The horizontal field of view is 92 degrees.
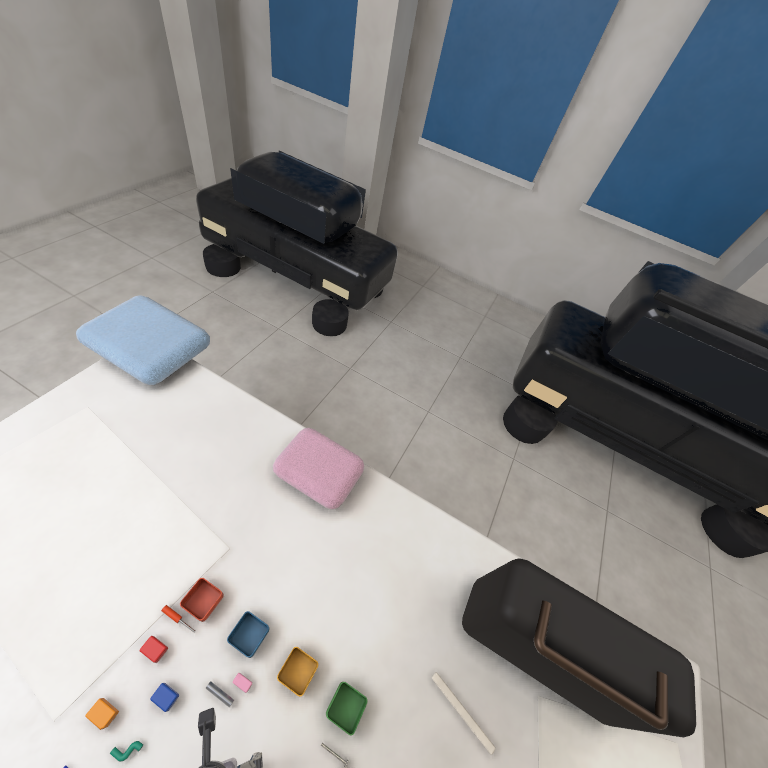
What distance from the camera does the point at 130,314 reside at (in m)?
1.389

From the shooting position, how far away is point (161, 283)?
8.725 ft

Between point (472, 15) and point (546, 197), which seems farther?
point (546, 197)

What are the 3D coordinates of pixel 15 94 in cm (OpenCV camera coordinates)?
(-239.9, -188.5, 239.2)

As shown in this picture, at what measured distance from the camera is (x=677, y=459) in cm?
207.2

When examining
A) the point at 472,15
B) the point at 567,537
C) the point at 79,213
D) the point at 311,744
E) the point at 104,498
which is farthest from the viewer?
the point at 79,213

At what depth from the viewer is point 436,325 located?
2.934m

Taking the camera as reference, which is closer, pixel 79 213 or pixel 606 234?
pixel 606 234

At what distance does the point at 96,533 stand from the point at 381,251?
7.009ft

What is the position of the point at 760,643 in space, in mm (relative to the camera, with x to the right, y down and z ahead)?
(1910, 1317, 1864)

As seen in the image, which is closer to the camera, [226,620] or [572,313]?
[226,620]

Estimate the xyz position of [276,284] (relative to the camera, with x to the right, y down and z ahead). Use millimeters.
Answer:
(-844, -781, 2884)

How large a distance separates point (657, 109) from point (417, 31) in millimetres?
1589

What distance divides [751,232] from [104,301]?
13.724ft

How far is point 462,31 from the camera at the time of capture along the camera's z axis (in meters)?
2.287

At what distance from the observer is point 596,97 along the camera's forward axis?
2239mm

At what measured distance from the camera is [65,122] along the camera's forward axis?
2.683m

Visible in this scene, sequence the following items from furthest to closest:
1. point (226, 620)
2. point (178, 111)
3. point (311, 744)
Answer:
point (178, 111), point (226, 620), point (311, 744)

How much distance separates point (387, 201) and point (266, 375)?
6.651 ft

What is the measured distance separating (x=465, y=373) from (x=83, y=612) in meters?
2.296

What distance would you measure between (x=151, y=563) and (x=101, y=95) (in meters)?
3.568

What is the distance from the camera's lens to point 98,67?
8.846ft

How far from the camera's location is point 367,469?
1274mm
